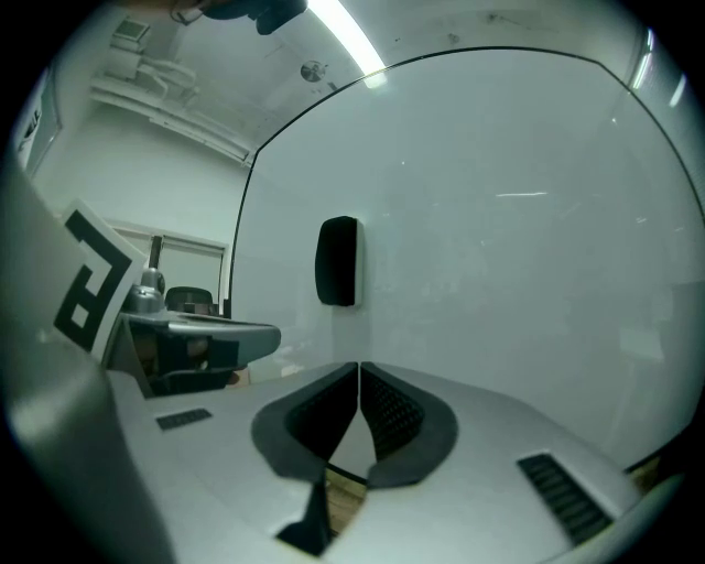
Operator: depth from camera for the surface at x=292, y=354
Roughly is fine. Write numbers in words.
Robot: twenty-six centimetres
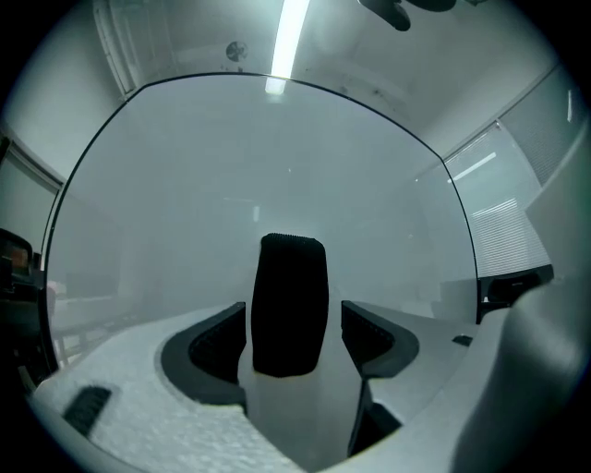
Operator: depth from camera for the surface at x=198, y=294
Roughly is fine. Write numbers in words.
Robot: ten centimetres
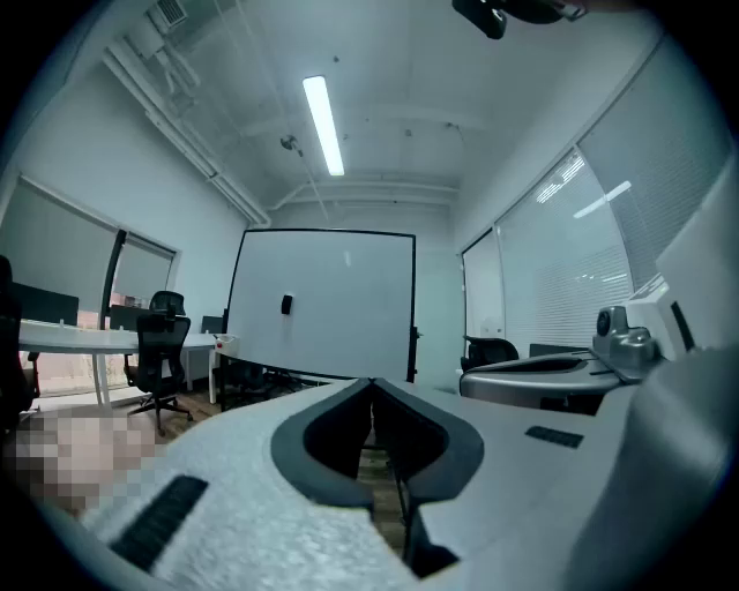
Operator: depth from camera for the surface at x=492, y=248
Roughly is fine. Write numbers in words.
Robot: one hundred eighty-six centimetres
